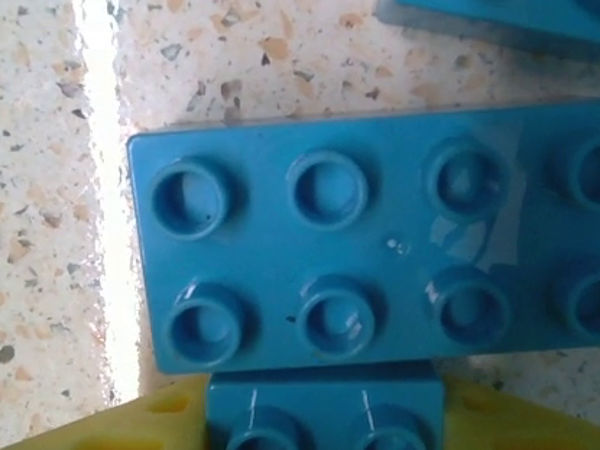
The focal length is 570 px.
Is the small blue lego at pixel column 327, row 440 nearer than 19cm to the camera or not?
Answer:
yep
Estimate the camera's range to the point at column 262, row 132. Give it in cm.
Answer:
6.8cm
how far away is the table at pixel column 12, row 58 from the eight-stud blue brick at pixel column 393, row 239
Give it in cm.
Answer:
6.3cm
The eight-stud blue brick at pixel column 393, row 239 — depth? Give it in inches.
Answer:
2.8in
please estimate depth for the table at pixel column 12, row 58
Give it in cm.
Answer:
8.4cm
